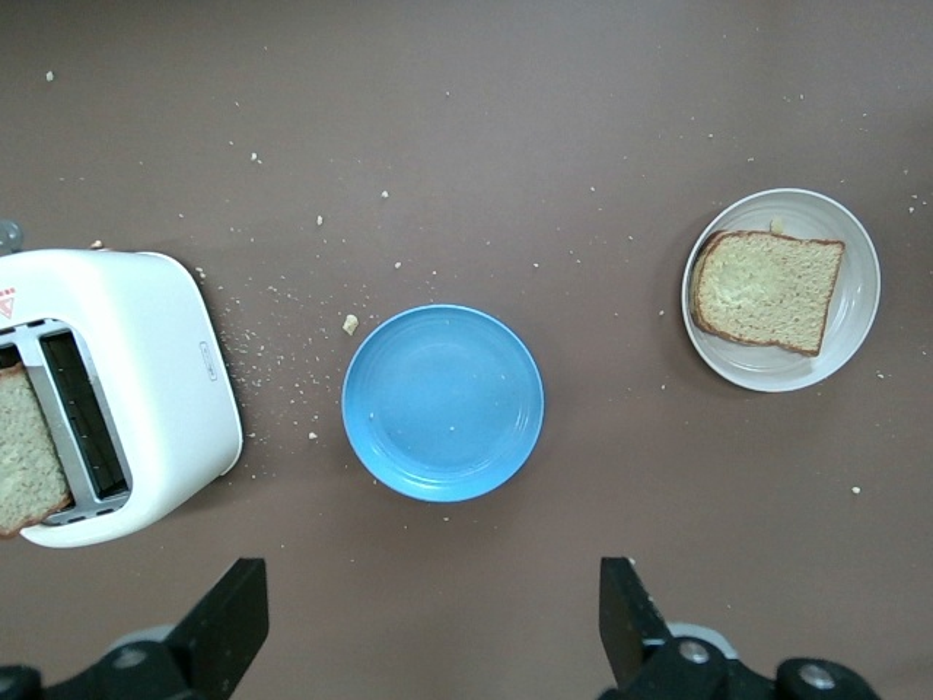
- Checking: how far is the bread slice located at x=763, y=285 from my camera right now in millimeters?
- roughly 552 mm
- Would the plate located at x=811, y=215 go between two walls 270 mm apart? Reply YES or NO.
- YES
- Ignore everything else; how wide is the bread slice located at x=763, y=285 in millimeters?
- roughly 137 mm
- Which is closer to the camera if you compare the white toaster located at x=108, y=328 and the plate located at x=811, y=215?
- the white toaster
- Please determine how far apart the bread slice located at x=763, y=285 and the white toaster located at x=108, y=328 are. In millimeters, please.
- roughly 570 mm
